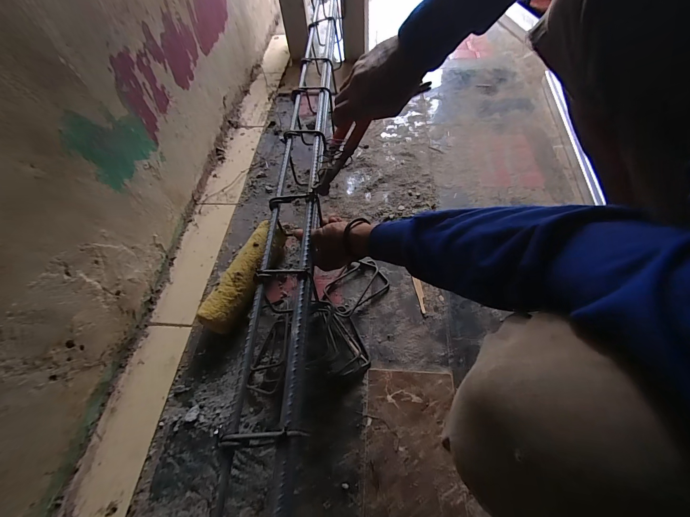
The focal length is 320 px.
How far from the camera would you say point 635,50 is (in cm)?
34.9

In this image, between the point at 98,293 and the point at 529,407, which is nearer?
the point at 529,407

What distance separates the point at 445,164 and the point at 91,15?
71.6 cm

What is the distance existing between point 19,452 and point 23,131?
0.397 m

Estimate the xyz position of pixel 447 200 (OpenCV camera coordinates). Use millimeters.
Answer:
(232, -132, 722)

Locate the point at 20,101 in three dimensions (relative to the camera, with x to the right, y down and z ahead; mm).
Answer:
(-390, -189, 385)

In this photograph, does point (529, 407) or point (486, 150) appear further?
point (486, 150)

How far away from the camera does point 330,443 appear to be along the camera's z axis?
47.1 cm

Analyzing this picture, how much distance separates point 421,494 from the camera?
43.5cm

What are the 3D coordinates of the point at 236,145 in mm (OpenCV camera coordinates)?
(-304, -317, 898)

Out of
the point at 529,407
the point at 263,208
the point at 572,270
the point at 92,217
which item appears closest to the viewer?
the point at 529,407

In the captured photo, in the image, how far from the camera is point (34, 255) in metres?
0.411

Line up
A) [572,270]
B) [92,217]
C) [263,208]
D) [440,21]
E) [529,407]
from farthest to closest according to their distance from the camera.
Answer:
[263,208]
[92,217]
[440,21]
[572,270]
[529,407]

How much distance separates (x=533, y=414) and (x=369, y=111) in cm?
38.6

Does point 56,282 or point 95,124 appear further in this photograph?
point 95,124

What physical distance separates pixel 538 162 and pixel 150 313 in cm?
93.0

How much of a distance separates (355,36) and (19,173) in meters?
1.081

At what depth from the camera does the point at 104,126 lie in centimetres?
51.0

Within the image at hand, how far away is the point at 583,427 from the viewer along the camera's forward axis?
0.155 m

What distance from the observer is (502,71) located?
3.492 ft

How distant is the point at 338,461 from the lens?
46.0cm

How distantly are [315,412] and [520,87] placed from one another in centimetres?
107.1

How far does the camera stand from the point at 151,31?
2.019 ft
